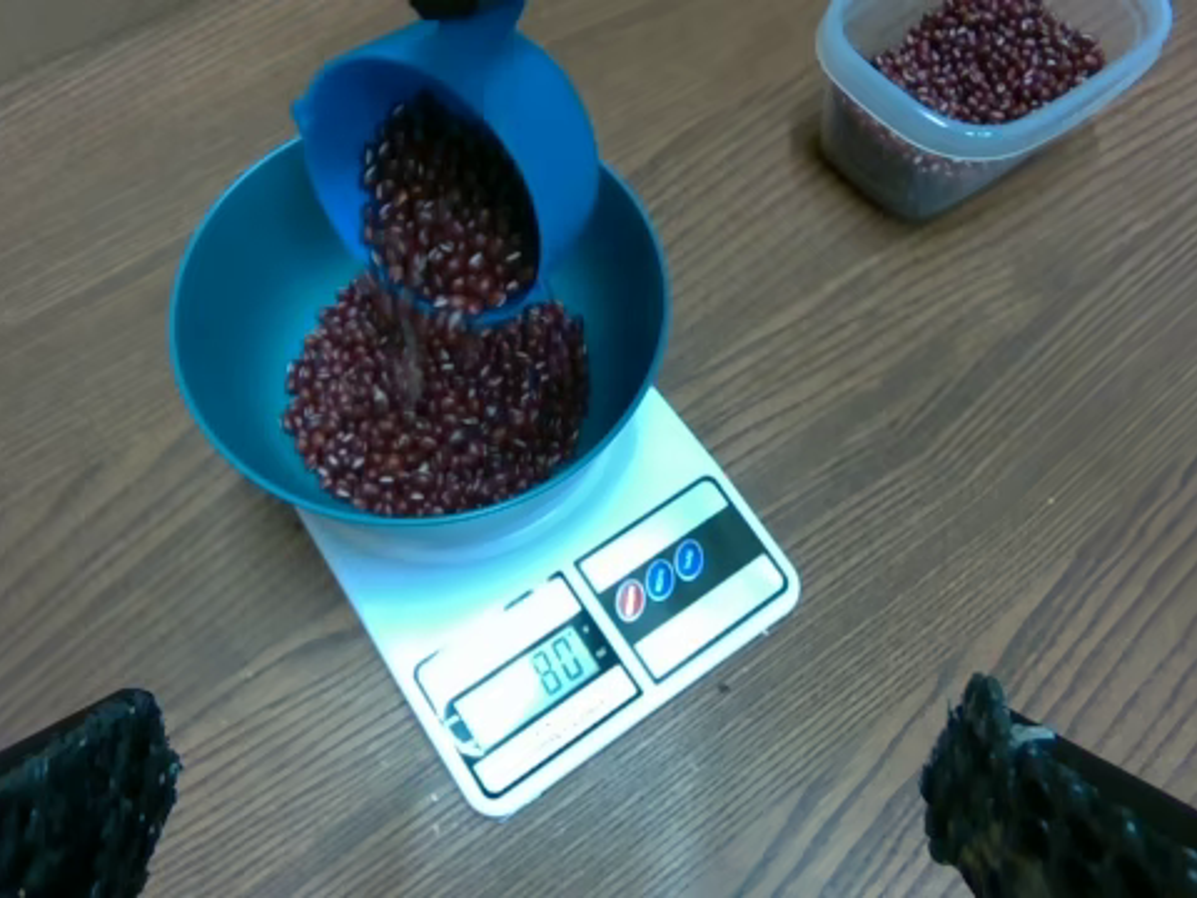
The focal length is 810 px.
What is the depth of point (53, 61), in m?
0.46
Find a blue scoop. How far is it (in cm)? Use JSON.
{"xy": [467, 61], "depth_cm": 21.6}
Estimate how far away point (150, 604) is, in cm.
33.0
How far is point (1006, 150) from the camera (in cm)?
34.7
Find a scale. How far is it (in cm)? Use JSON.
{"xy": [549, 627], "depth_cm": 30.9}
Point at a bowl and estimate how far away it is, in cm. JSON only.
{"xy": [268, 263], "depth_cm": 31.0}
